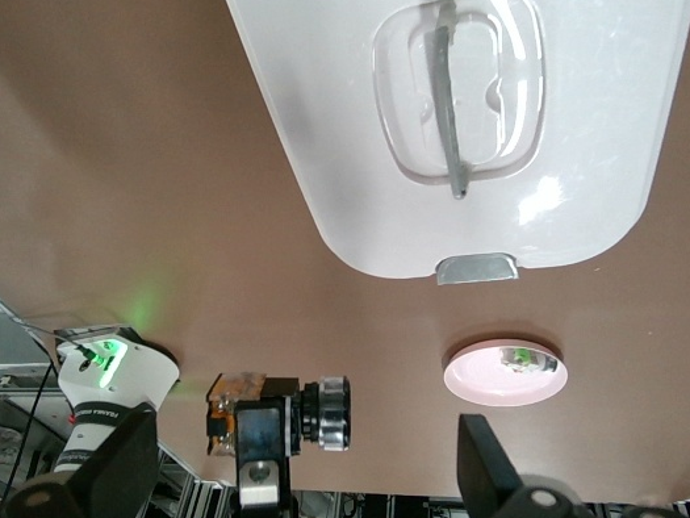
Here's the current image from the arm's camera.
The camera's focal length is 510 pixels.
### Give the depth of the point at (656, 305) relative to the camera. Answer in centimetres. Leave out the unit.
65.6

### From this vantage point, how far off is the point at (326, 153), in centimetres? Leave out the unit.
34.5

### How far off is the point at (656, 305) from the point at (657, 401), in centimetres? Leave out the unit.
27.3

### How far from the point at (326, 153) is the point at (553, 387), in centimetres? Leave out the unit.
62.9

